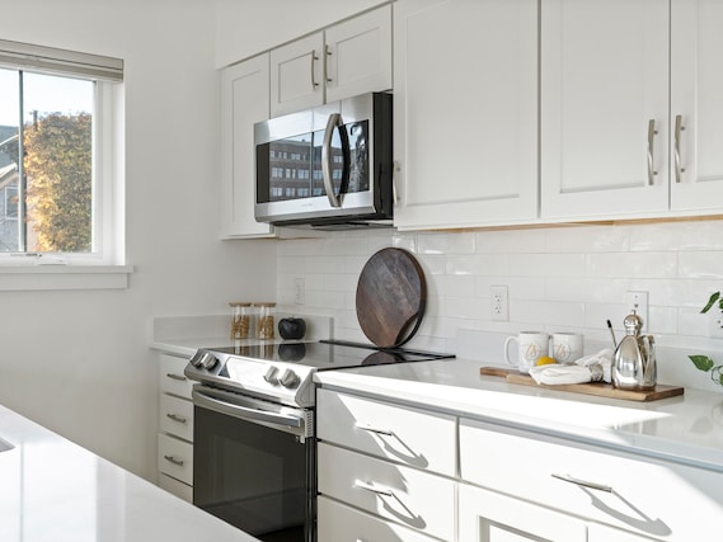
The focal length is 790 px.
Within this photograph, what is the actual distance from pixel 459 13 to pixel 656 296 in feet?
3.39

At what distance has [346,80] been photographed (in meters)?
2.83

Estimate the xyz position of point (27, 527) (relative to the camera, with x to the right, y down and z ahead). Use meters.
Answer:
(-0.47, 0.36, 1.10)

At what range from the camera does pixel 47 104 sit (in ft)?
10.6

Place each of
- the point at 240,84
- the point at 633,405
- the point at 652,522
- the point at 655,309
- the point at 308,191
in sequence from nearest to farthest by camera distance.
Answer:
1. the point at 652,522
2. the point at 633,405
3. the point at 655,309
4. the point at 308,191
5. the point at 240,84

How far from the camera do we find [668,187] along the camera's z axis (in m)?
1.89

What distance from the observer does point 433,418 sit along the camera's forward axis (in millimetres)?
2071

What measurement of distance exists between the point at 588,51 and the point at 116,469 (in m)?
1.54

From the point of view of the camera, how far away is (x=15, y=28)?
306cm

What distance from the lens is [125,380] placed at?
3321 millimetres

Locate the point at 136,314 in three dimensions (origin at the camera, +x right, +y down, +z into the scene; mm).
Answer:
(-960, 184, 3350)

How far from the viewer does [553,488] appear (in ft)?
5.81

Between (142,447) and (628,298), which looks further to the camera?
(142,447)

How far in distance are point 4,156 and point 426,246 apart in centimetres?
171

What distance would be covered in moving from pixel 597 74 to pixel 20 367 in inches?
93.5

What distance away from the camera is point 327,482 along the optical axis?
2441 millimetres

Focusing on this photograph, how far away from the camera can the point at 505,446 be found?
6.19 feet

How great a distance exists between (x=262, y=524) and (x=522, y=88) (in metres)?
1.65

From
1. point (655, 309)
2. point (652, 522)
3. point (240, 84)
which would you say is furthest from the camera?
point (240, 84)

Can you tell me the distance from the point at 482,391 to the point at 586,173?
639 millimetres

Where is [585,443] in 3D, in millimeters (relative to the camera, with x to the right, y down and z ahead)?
(486, 376, 1712)

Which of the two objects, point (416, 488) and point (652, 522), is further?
point (416, 488)
